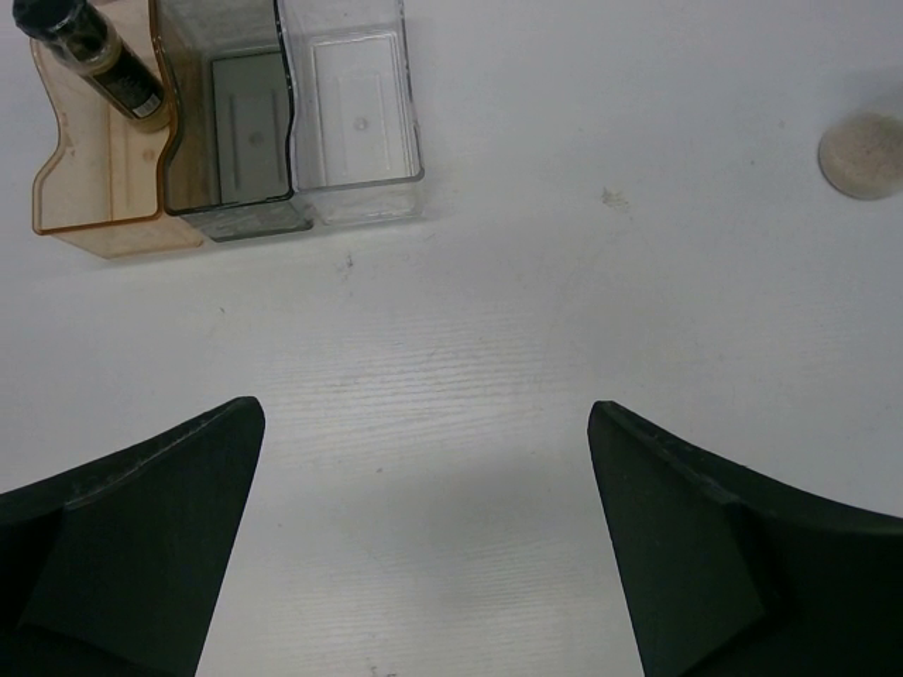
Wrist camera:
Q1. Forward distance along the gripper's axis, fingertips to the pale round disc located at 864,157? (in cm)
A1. The pale round disc located at 864,157 is 26.0 centimeters ahead.

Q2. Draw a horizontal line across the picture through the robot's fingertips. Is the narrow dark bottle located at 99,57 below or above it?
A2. The narrow dark bottle located at 99,57 appears above the robot's fingertips in the picture.

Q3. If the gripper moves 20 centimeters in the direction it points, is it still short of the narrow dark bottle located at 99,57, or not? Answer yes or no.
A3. yes

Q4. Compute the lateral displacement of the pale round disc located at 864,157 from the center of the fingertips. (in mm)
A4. 293 millimeters to the right to line up with the pale round disc located at 864,157.

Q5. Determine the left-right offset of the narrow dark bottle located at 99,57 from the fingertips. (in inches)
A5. It comes to 8.0 inches to the left.

